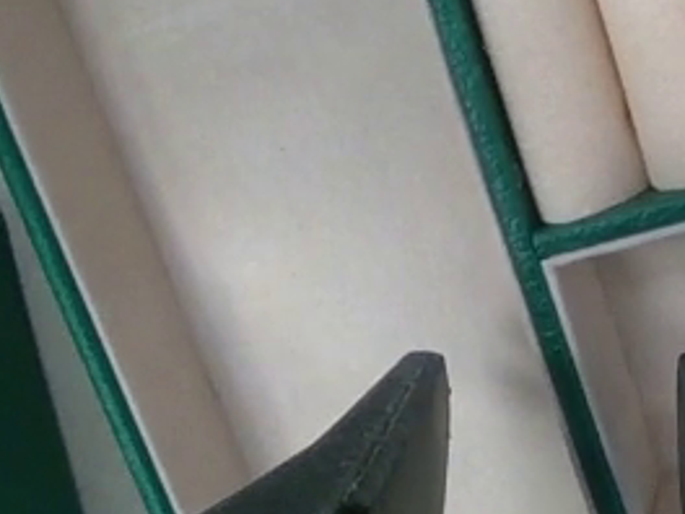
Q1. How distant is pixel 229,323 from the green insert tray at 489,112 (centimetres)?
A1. 6.4 cm

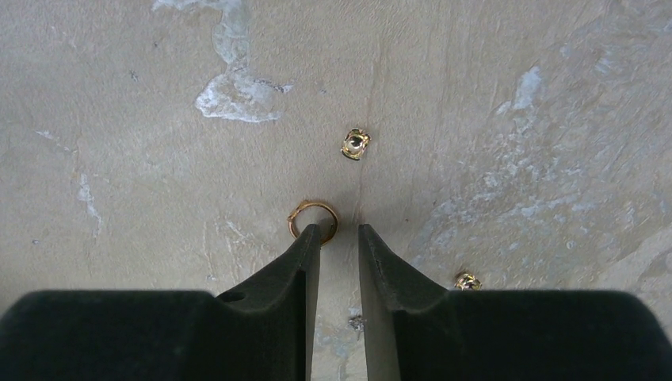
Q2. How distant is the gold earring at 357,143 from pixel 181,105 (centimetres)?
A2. 7.1 cm

